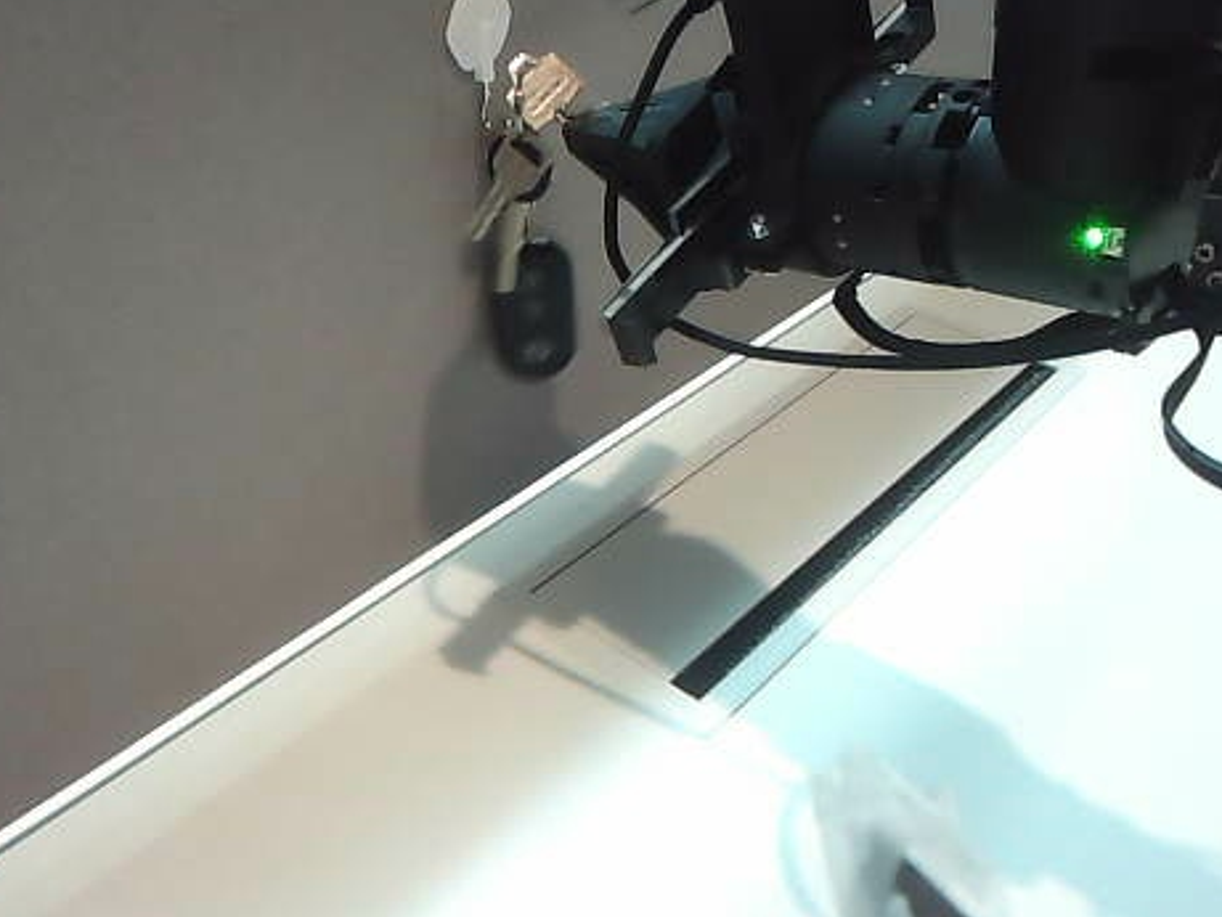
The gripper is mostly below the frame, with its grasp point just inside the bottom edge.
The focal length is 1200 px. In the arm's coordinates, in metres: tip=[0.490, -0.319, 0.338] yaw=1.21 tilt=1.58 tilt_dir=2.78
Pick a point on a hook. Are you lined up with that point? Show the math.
Hook: pixel (478, 22)
Going straight down, the gripper lands: below the image
Offset right in the image: about -0.001 m
Offset up in the image: about 0.369 m
Image right, in the arm's axes = (cos(yaw), sin(yaw)) = (cos(1.21), sin(1.21)) = (0.353, 0.936)
Image up, in the arm's axes = (-sin(yaw), cos(yaw)) = (-0.936, 0.353)
Move = offset right * image right + offset up * image up = -0.001 * (0.353, 0.936) + 0.369 * (-0.936, 0.353) = (-0.346, 0.129) m
New position = tip + move = (0.490, -0.319) + (-0.346, 0.129) = (0.144, -0.190) m
Length of the move = sqrt((-0.346)^2 + 0.129^2) = 0.369 m
Lined up (within 0.02 m)? 0.369 >= 0.02, so no
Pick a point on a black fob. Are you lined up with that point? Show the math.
Black fob: pixel (531, 314)
Going straight down, the gripper lands: below the image
Offset right in the image: about 0.013 m
Offset up in the image: about 0.394 m
Image right, in the arm's axes = (cos(yaw), sin(yaw)) = (cos(1.21), sin(1.21)) = (0.353, 0.936)
Image up, in the arm's axes = (-sin(yaw), cos(yaw)) = (-0.936, 0.353)
Move = offset right * image right + offset up * image up = 0.013 * (0.353, 0.936) + 0.394 * (-0.936, 0.353) = (-0.364, 0.151) m
New position = tip + move = (0.490, -0.319) + (-0.364, 0.151) = (0.126, -0.168) m
Length of the move = sqrt((-0.364)^2 + 0.151^2) = 0.394 m
Lined up (within 0.02 m)? 0.394 >= 0.02, so no
